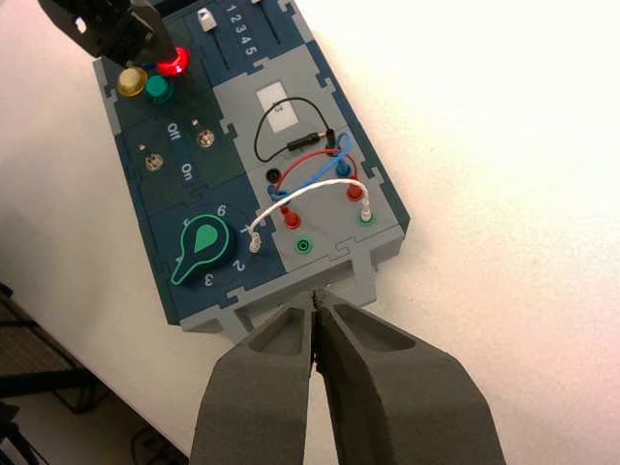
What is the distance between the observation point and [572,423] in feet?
1.173

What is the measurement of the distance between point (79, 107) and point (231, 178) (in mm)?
304

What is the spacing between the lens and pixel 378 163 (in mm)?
350

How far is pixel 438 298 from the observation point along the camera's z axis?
0.399 metres

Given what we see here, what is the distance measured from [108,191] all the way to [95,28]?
242 mm

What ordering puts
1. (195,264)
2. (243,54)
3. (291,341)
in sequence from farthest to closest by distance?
(243,54)
(195,264)
(291,341)

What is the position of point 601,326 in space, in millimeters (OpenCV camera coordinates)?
(256, 84, 374)

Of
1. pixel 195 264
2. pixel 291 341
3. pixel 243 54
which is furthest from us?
pixel 243 54

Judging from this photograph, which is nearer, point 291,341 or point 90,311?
point 291,341

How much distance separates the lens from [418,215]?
423mm

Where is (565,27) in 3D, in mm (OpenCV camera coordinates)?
(274, -221, 451)

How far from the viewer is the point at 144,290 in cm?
44.5

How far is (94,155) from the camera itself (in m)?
0.501

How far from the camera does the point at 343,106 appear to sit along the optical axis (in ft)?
1.214

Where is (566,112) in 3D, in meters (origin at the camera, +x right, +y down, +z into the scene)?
(0.260, -0.122, 0.428)

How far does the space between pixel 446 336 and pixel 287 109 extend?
257 mm

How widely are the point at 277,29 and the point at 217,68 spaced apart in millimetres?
70

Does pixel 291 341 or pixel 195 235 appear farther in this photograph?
pixel 195 235

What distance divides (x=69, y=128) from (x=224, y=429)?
566 mm

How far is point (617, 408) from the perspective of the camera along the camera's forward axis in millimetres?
357

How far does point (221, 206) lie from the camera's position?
14.20 inches

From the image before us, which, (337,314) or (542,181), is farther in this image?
(542,181)

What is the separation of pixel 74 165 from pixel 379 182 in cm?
39.0
